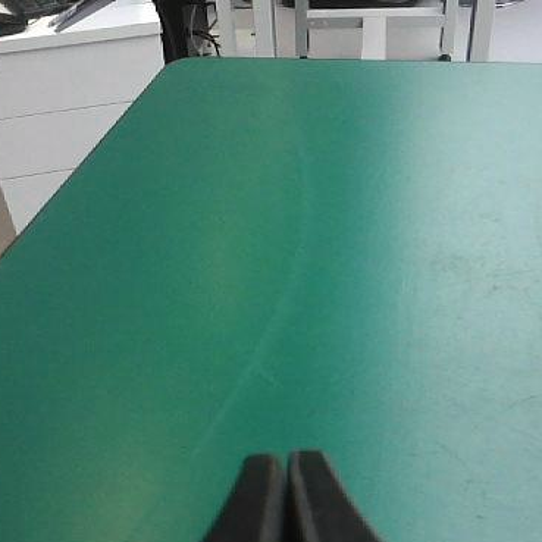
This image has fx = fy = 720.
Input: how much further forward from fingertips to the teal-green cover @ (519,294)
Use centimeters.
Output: Approx. 31.1cm.
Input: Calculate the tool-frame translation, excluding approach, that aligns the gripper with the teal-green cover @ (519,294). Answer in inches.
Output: 5.8in right, 2.8in down.
